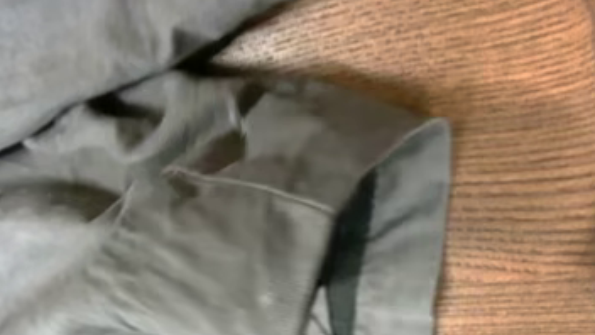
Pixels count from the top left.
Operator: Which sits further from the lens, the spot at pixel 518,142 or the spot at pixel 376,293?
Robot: The spot at pixel 376,293.
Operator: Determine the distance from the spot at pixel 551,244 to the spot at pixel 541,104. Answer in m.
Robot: ~0.042m.
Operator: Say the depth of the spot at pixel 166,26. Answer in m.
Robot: ~0.184m.
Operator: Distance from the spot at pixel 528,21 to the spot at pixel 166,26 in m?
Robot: ~0.111m.
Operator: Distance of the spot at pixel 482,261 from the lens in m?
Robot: ~0.165m.
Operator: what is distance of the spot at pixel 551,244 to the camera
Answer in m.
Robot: ~0.155m.
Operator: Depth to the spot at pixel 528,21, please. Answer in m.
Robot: ~0.144m.
